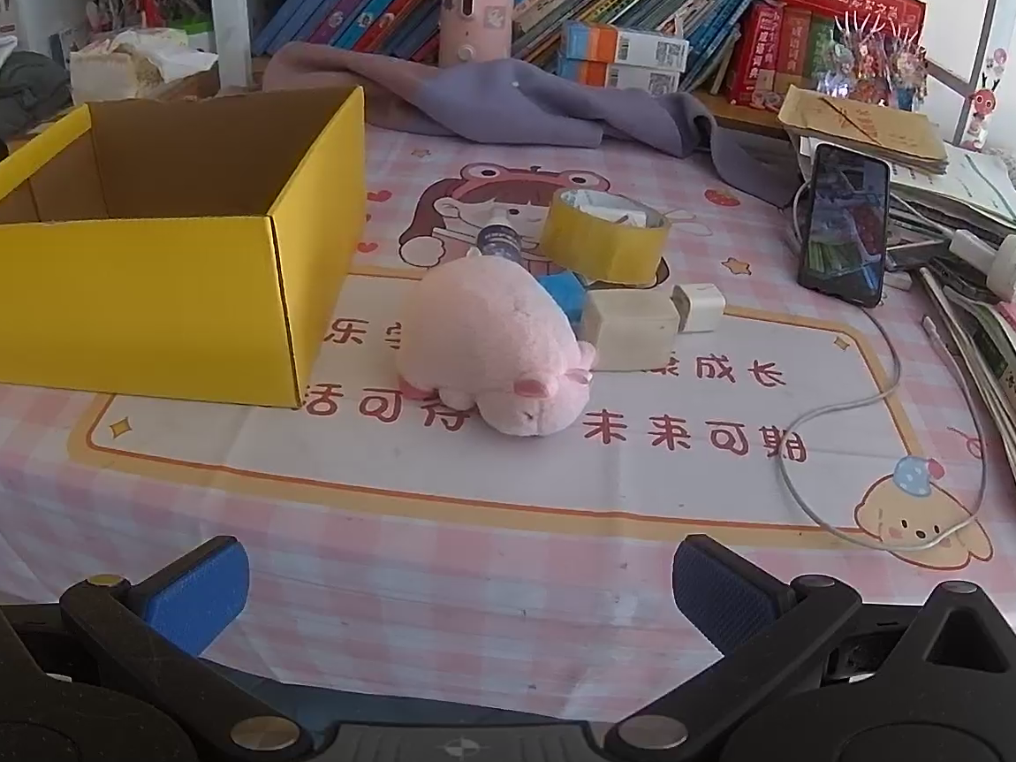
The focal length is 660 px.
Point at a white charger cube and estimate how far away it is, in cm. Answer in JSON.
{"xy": [634, 328], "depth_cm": 37.0}
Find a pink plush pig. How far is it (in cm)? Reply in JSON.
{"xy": [487, 340], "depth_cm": 31.7}
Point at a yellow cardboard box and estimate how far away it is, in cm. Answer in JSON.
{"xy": [153, 248], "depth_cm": 28.8}
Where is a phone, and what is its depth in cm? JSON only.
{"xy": [845, 220], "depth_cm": 48.5}
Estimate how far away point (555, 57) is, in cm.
73.2
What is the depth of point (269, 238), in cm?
28.4
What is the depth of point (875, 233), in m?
0.473
